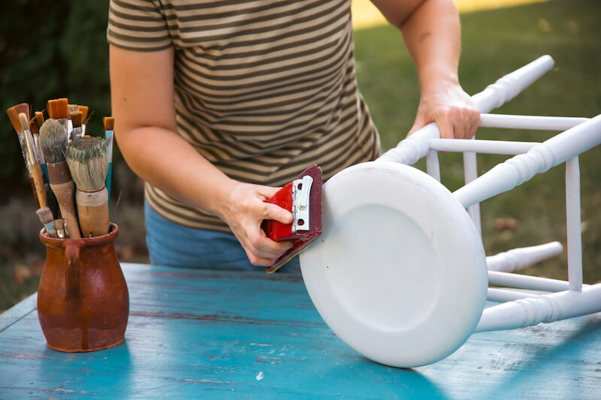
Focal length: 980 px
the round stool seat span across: 0.3 metres
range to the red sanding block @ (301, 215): 1.4 metres
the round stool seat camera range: 1.4 metres
